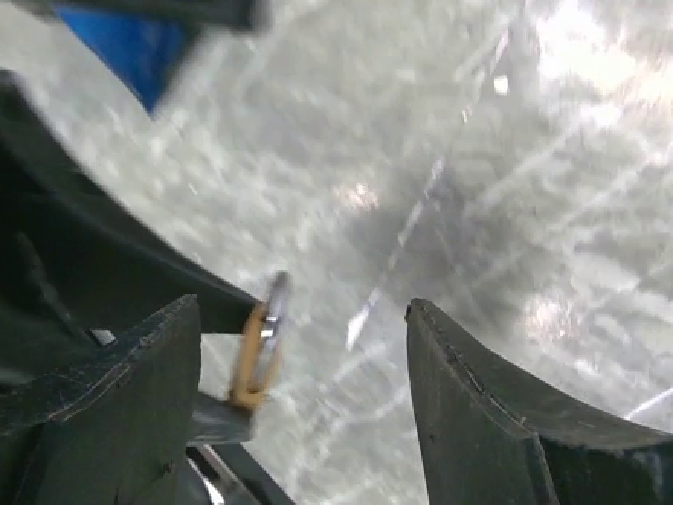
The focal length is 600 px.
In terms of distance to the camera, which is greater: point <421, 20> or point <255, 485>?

point <255, 485>

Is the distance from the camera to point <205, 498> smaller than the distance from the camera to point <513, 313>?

nope

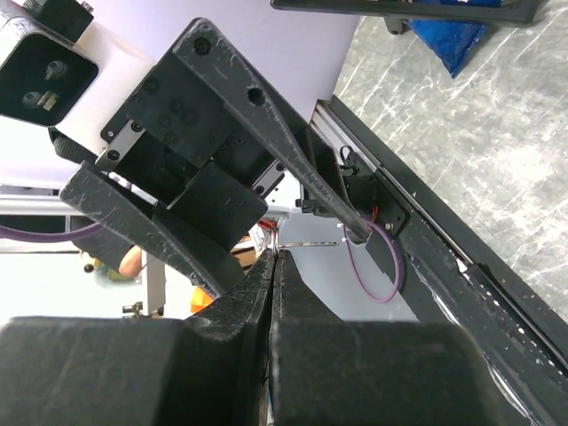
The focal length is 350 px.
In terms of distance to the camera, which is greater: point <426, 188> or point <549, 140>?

point <426, 188>

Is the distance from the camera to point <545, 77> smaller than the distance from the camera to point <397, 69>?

yep

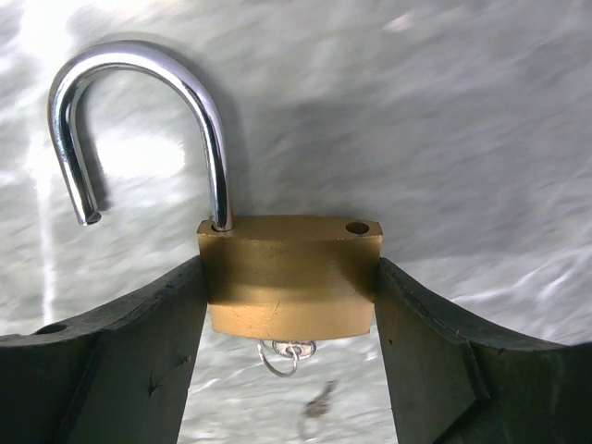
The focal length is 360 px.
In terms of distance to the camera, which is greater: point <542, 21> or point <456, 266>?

point <456, 266>

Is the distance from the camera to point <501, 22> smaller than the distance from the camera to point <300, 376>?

yep

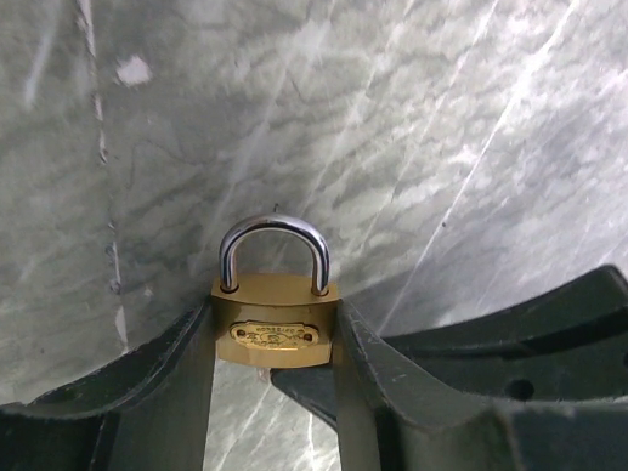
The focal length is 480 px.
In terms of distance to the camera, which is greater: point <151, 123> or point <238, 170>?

point <238, 170>

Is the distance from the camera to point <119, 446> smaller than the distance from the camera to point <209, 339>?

yep

